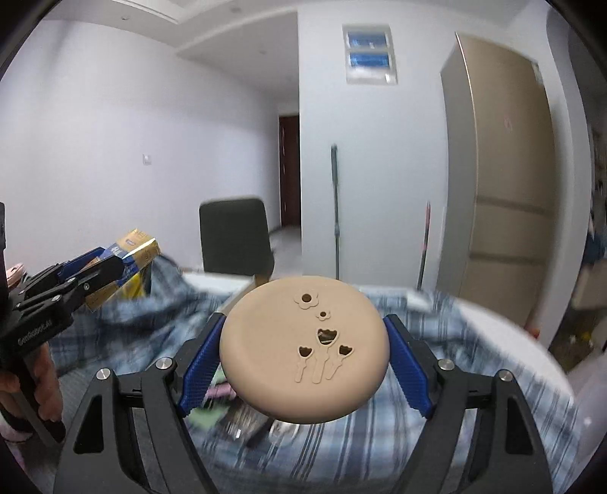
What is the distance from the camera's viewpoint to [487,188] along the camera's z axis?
731 millimetres

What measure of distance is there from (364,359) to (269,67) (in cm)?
324.0

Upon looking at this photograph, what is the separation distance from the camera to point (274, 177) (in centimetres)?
407.4

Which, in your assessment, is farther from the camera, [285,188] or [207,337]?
[285,188]

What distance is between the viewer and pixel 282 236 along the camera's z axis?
4.044 metres

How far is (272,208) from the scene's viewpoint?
13.406ft

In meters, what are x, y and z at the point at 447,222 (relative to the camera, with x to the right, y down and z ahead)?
(0.891, -0.198, 1.231)

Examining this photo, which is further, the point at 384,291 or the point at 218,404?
the point at 384,291

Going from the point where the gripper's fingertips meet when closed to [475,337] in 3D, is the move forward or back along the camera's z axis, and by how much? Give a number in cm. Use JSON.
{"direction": "forward", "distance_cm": 14.8}

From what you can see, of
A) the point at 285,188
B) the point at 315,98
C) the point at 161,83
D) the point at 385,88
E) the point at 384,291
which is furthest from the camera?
the point at 285,188

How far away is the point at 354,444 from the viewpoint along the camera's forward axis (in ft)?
0.642

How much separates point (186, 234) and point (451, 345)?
7.819ft

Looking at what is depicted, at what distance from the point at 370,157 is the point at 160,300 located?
1.336m

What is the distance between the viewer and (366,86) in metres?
1.152

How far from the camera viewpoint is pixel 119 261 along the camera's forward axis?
0.468 ft

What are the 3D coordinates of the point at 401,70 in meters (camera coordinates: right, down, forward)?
(0.626, -1.164, 1.036)

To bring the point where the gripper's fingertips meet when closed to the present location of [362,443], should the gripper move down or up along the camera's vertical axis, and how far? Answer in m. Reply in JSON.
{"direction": "down", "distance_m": 0.179}

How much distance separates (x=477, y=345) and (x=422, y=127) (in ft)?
4.400

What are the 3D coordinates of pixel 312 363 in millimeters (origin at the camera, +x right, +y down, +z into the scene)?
(4, 44, 87)

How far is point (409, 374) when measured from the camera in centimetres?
7.4

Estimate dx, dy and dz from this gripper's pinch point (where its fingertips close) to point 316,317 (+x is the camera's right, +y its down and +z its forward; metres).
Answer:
(0.006, -0.007, -0.023)

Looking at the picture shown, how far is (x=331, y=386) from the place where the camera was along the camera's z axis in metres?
0.078

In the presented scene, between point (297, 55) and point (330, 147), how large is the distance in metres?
1.673

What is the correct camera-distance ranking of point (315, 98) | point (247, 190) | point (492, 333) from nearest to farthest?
point (492, 333) → point (315, 98) → point (247, 190)

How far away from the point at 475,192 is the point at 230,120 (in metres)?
2.847

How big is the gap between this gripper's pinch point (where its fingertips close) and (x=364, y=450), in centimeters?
20.2

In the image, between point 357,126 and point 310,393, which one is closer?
point 310,393
